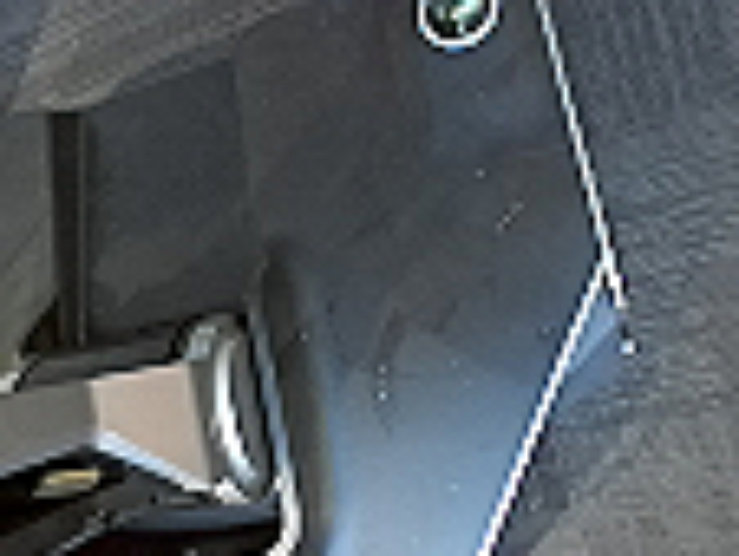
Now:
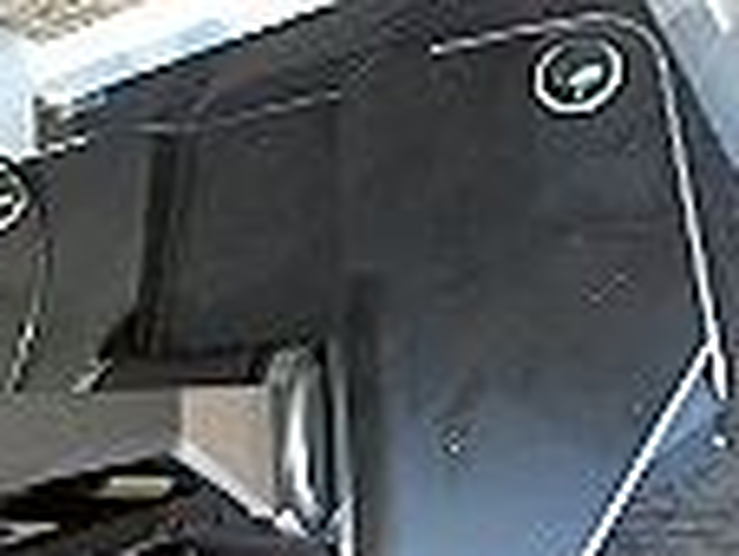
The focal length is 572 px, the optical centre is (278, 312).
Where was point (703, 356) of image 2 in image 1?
[598, 274]
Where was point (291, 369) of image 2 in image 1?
[212, 339]
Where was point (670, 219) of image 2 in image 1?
[558, 144]
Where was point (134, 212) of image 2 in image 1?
[37, 200]
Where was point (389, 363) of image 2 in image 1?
[311, 320]
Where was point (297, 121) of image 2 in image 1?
[196, 83]
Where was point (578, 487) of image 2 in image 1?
[500, 413]
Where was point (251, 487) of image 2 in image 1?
[181, 465]
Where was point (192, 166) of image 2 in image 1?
[94, 145]
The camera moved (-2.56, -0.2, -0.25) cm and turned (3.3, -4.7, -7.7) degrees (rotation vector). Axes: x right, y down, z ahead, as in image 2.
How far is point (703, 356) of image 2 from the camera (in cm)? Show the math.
In image 1: (598, 274)
Lens distortion: small
Corrected for the turn = (598, 274) rotated by (-3.3, 4.7, 7.7) degrees = (663, 354)
Shift in x = 663 - 703 = -40 px
Pixels from centre = 663 - 278 = 385 px
Depth = (focal length * move right - pixels from centre * move ahead) / shift = (572 * (-2.56) - 385 * (-0.25)) / (-40) = (-1464.32 - (-96.25)) / (-40) = -1368.07 / (-40) = 34.2 cm
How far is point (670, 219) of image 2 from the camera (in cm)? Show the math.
In image 1: (558, 144)
Lens distortion: small
Corrected for the turn = (558, 144) rotated by (-3.3, 4.7, 7.7) degrees = (633, 215)
Shift in x = 633 - 670 = -37 px
Pixels from centre = 633 - 278 = 355 px
Depth = (focal length * move right - pixels from centre * move ahead) / shift = (572 * (-2.56) - 355 * (-0.25)) / (-37) = (-1464.32 - (-88.75)) / (-37) = -1375.57 / (-37) = 37.2 cm
